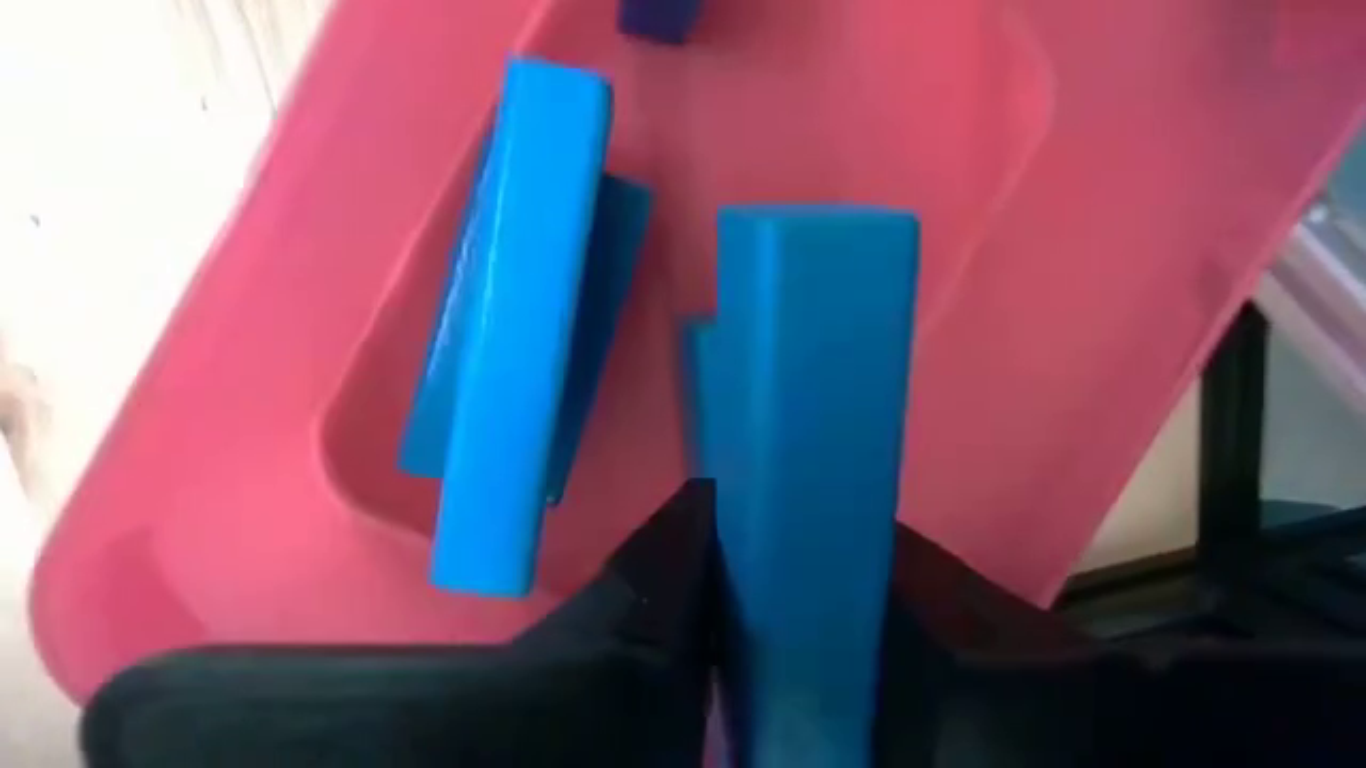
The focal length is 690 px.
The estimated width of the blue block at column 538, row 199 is 1.4 centimeters.
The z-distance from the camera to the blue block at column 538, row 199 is 9.0 centimeters.
